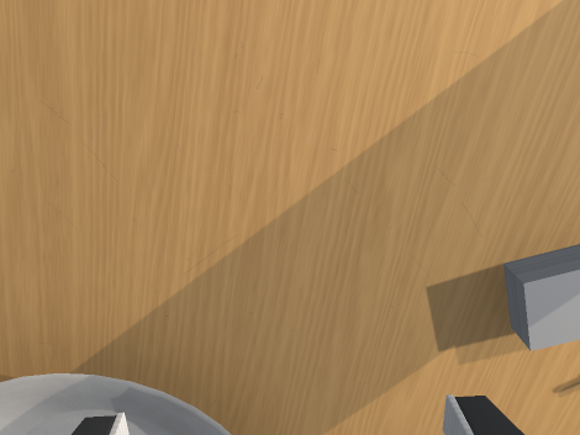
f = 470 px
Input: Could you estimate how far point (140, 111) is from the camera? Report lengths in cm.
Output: Approximately 18.9 centimeters
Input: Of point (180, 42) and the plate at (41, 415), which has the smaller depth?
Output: Point (180, 42)
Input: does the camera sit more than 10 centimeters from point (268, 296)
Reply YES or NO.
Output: YES
